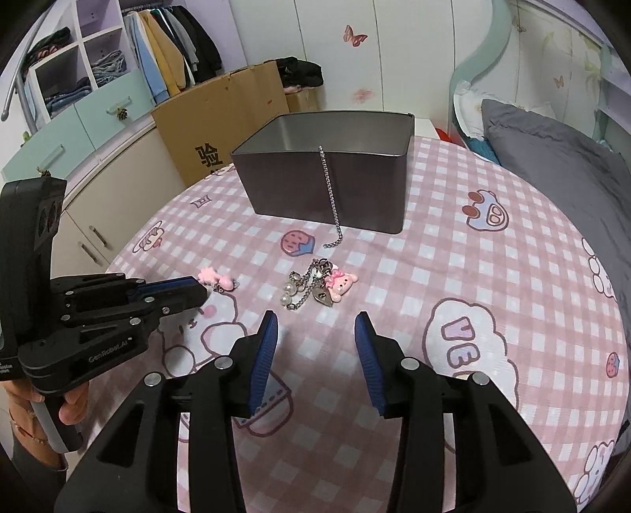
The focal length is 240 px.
- What is the depth value of the spot at (x=347, y=421)?
1. 4.1in
2. 2.6in
- 1. 4.1in
- How far away does the spot at (x=381, y=136) sit from the point where this was shot?
1. 15.5in
2. 8.3in
- 2. 8.3in
- Of the two, the spot at (x=275, y=412) and the spot at (x=379, y=229), which one is farther back?
1. the spot at (x=379, y=229)
2. the spot at (x=275, y=412)
- 1. the spot at (x=379, y=229)
- How far does the spot at (x=408, y=222) lie from the point of view of this shot?
1. 7.3in
2. 4.2in
- 1. 7.3in
- need distance the spot at (x=275, y=412) to the spot at (x=322, y=239)
1. 18.5in
2. 5.1in
3. 7.8in
4. 12.0in
- 2. 5.1in
- What's the camera depth reading for the spot at (x=459, y=208)?
1. 7.4in
2. 11.5in
- 1. 7.4in
